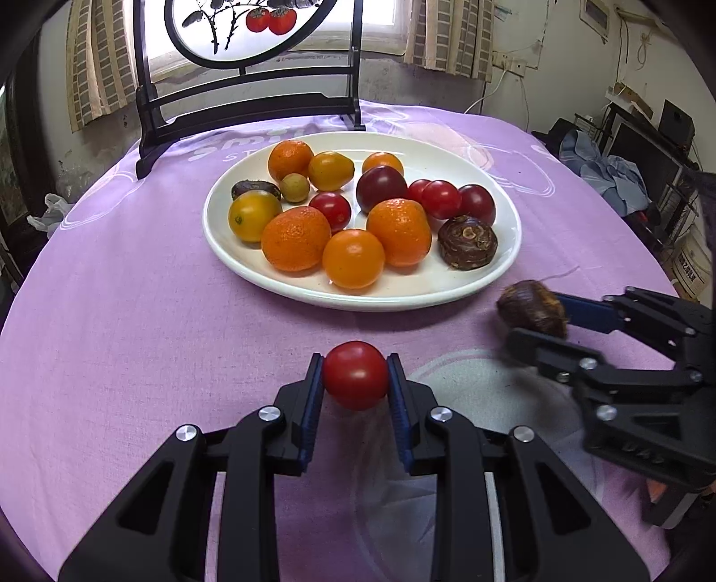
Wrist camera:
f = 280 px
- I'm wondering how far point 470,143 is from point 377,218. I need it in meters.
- Estimated: 0.329 m.
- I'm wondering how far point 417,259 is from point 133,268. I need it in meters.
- Estimated: 0.223 m.
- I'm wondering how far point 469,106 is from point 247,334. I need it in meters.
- Estimated: 1.208 m.
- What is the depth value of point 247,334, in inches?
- Maybe 5.9 in.
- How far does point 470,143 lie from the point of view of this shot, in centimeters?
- Roughly 35.9 cm.
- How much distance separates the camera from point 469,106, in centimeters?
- Around 87.2 cm.
